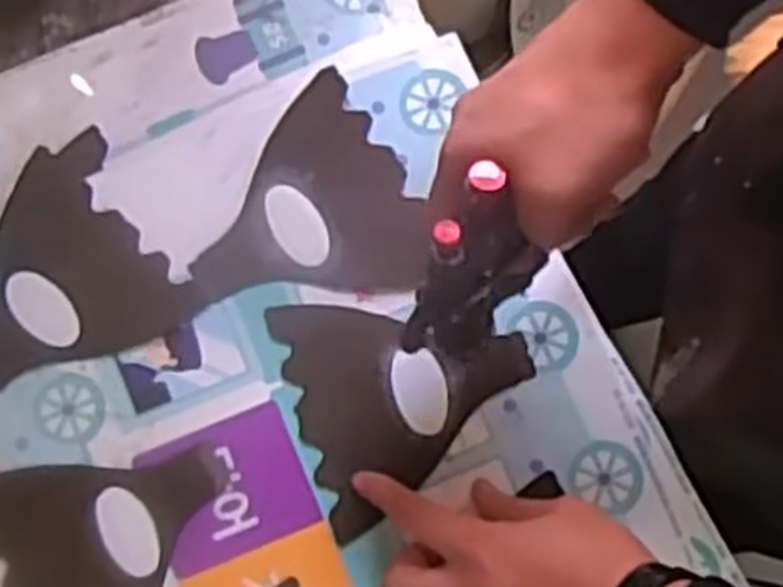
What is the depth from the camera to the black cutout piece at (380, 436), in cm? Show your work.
Opposite edges: (281, 370), (536, 370)
True size across the line of sight ≈ 13.8 cm
Size in pixels = 536 - 281 = 255 px
Focal length ≈ 1080 px
Depth = focal length * true size / size in pixels = 1080 * 13.8 / 255 = 58.4 cm
